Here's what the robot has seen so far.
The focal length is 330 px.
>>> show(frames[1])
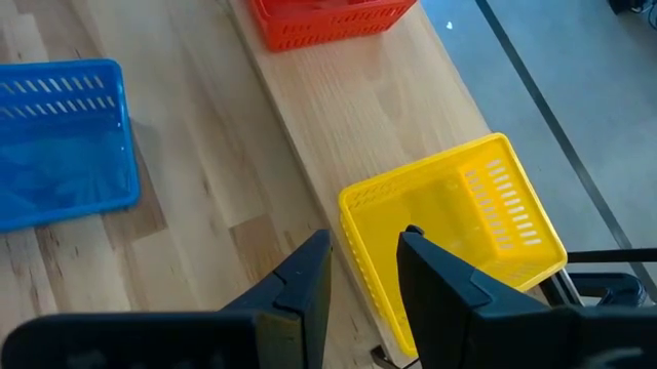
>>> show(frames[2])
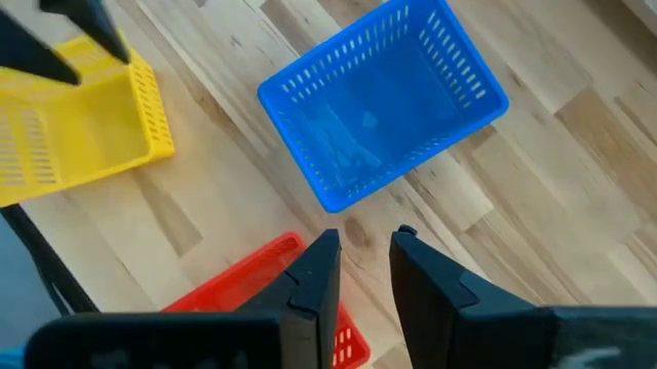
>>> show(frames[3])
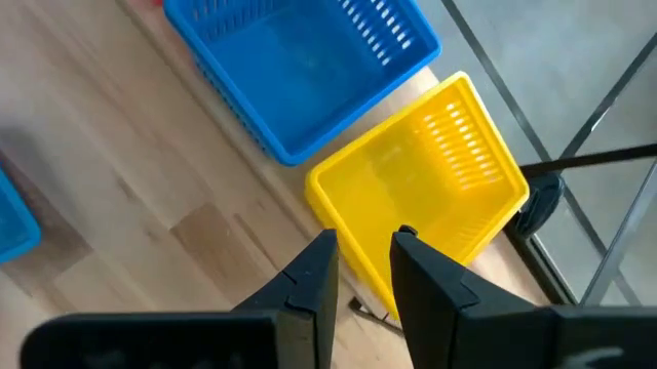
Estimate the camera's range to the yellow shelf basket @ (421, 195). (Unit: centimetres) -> roughly 30.7 centimetres
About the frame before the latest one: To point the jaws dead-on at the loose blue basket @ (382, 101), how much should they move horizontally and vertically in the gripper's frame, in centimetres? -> right 3.1 centimetres; up 2.1 centimetres
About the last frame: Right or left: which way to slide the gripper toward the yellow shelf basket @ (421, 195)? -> right
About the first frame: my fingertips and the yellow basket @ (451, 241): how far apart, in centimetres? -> roughly 21.5 centimetres
